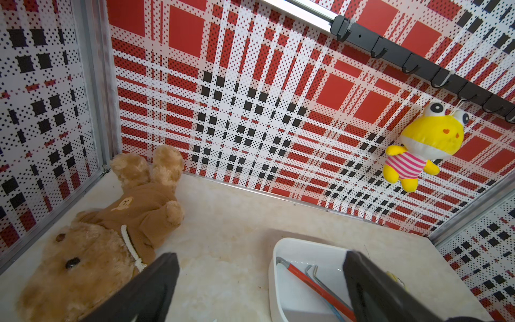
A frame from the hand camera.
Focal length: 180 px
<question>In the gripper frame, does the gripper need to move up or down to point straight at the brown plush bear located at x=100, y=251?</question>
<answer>down</answer>
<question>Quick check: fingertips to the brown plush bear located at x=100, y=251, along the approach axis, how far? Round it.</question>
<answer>10 centimetres</answer>
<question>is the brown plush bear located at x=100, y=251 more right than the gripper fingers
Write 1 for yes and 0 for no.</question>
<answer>0</answer>
